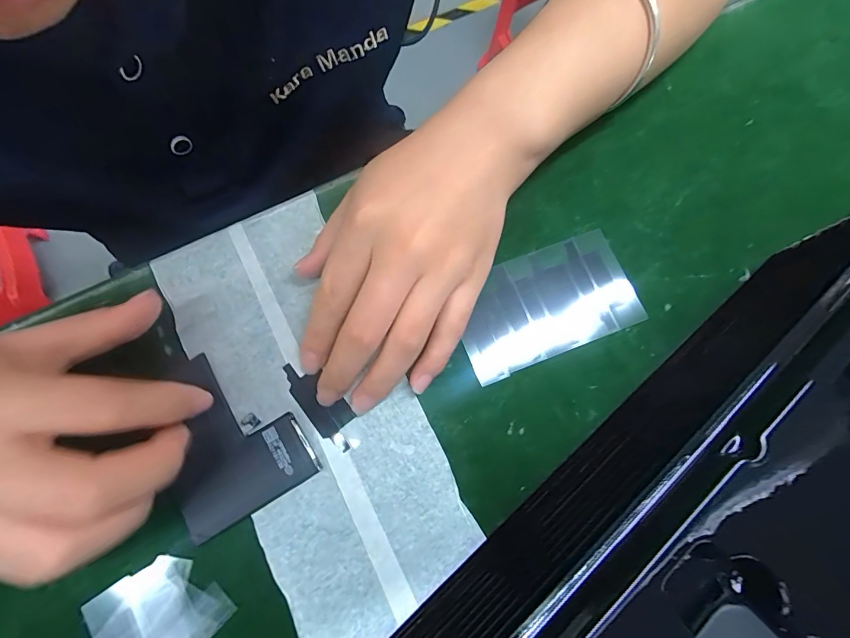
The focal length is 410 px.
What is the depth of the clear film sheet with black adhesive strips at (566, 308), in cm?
21.1
